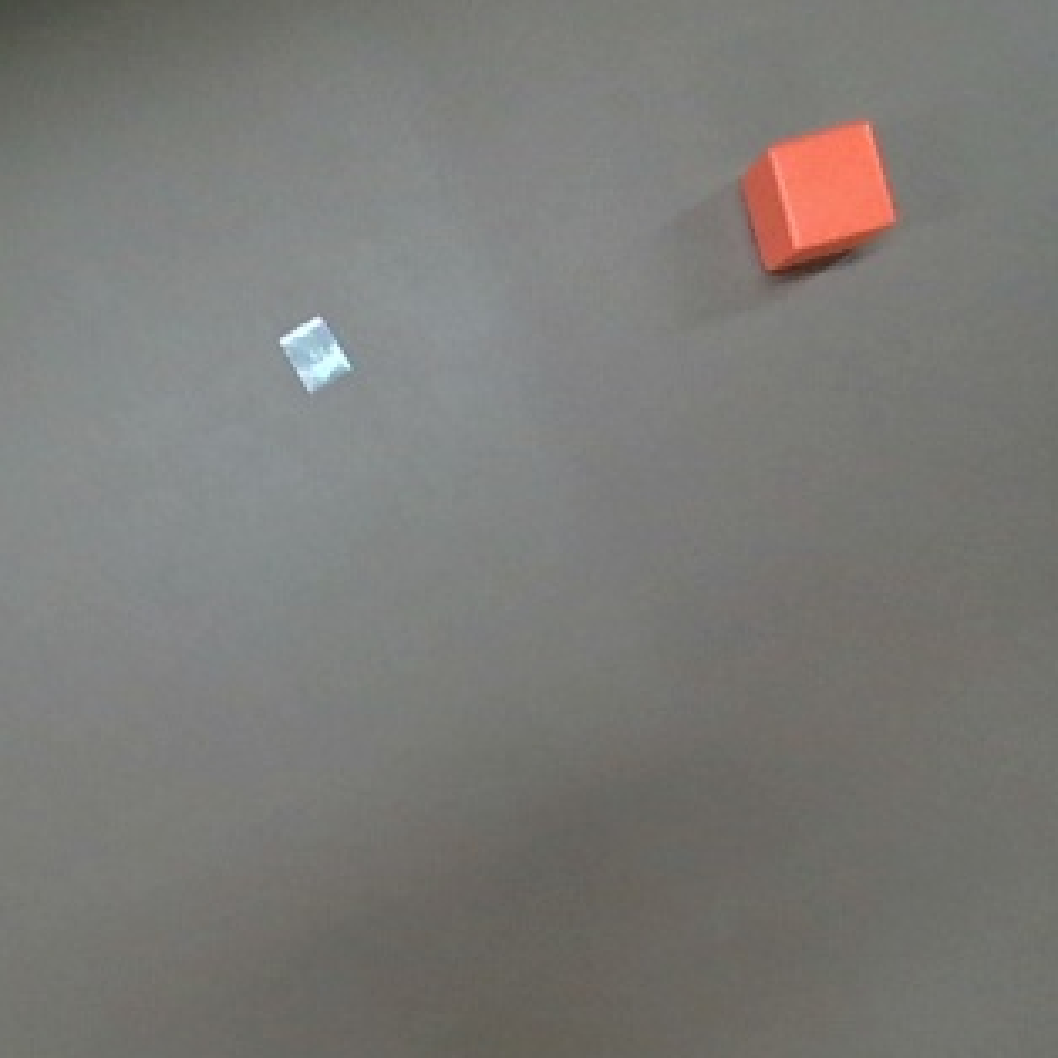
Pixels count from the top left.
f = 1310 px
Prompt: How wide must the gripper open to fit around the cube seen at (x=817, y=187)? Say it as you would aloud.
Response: Sixty-three millimetres.

